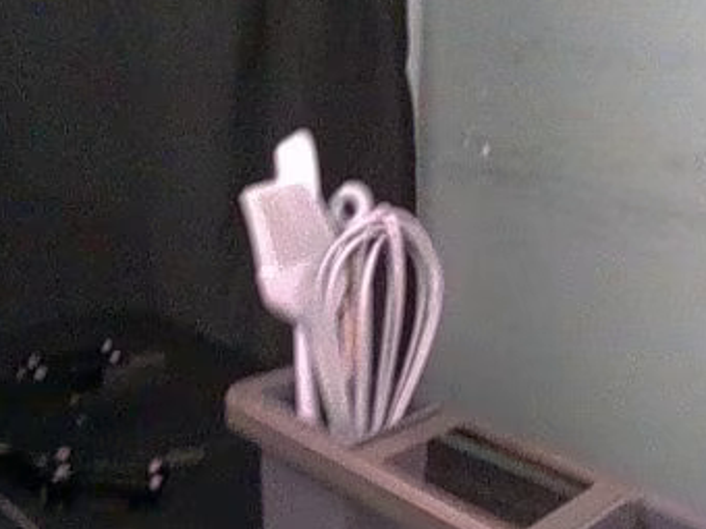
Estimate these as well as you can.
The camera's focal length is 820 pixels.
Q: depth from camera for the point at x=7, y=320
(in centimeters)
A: 85.5 centimeters
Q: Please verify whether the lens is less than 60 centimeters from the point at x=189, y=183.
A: Nope
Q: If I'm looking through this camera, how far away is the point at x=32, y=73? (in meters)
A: 0.804 meters
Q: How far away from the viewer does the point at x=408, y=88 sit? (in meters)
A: 0.941 meters
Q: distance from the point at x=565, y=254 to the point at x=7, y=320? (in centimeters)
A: 57.9 centimeters
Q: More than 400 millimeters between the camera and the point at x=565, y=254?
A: Yep
